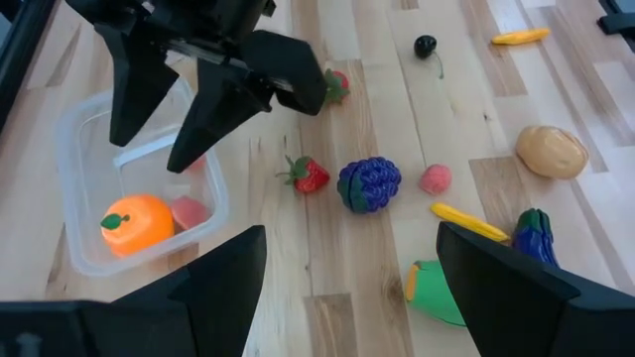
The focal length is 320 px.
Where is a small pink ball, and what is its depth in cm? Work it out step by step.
Pixel: (436, 178)
Edges: (429, 193), (443, 165)
Size in pixels = √((443 − 429)² + (193 − 165)²) = 31 px
Actual size ≈ 2.9 cm
Depth = focal length × actual size ÷ size in pixels = 320 × 2.9 ÷ 31 = 29.9 cm
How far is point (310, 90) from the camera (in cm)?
18.6
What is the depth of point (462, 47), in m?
0.385
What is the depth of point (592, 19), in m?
0.401
